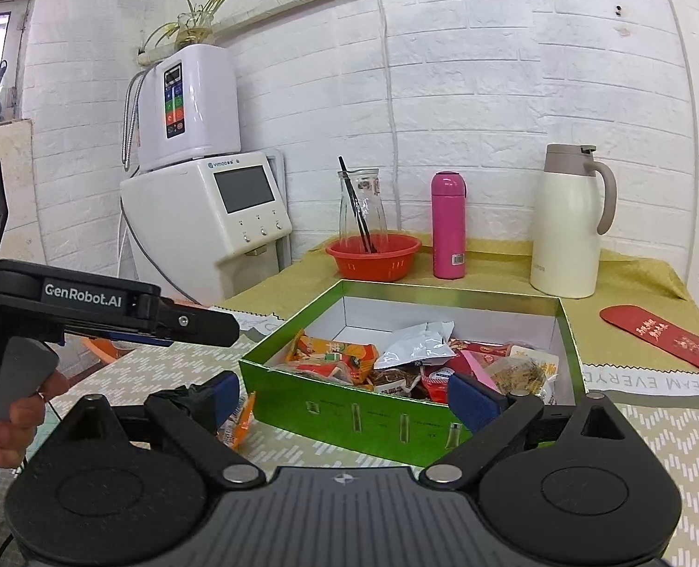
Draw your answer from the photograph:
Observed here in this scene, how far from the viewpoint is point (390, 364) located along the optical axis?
330 millimetres

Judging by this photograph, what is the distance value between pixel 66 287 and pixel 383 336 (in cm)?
38.4

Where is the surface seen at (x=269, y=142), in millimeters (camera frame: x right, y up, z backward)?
(-208, 370, -836)

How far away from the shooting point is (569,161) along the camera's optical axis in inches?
18.08

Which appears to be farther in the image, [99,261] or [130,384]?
[99,261]

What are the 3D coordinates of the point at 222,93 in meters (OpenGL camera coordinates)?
(-0.300, 0.452, -0.693)

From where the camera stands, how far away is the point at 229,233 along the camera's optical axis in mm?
686

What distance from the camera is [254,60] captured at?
2.524 ft

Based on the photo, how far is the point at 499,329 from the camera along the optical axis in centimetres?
38.7

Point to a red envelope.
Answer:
(659,337)

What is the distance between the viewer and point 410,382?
0.279 metres

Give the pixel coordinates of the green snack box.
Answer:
(344,413)

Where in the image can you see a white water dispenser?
(222, 214)

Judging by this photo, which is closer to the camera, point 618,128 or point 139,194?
point 618,128

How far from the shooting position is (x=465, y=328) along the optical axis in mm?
405

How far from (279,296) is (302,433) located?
358 mm

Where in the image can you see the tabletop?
(669, 431)

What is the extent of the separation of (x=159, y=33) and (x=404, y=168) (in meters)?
0.847

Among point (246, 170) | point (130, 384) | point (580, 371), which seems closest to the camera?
point (580, 371)

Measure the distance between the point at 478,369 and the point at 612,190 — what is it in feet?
1.311

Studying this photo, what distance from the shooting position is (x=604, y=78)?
44.1 cm
